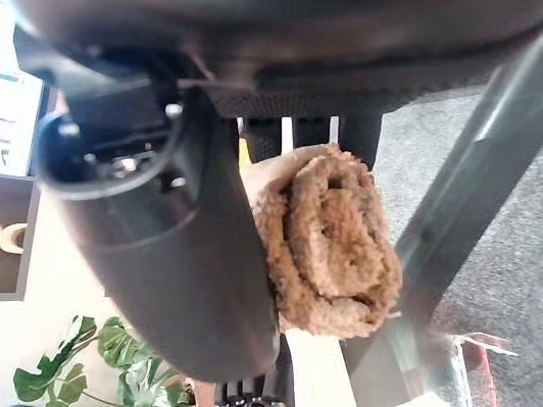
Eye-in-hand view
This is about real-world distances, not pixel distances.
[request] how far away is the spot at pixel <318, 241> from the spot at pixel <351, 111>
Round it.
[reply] 4 centimeters
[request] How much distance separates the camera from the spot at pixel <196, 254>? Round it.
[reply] 7 centimeters
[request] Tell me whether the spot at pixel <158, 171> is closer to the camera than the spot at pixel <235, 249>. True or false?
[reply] True
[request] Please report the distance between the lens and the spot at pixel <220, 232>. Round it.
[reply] 7 centimeters
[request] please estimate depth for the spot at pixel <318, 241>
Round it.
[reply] 9 centimeters
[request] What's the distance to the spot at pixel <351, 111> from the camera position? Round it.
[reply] 7 centimeters
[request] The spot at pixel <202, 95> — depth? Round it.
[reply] 6 centimeters
